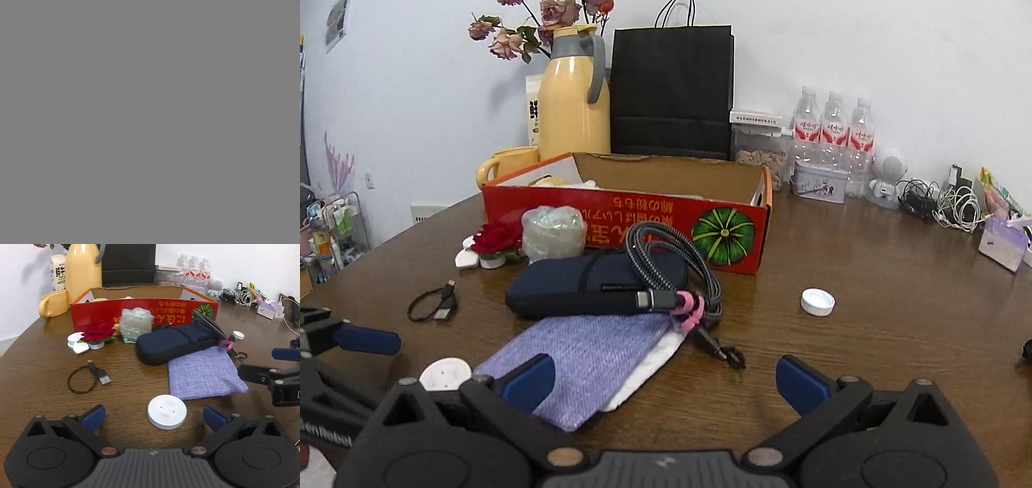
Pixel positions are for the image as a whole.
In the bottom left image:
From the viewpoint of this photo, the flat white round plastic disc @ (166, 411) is 15.0 cm away.
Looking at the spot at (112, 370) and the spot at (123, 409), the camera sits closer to the spot at (123, 409).
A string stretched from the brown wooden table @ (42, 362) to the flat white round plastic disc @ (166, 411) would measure 22.7 cm.
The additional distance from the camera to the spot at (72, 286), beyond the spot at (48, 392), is 25.4 cm.
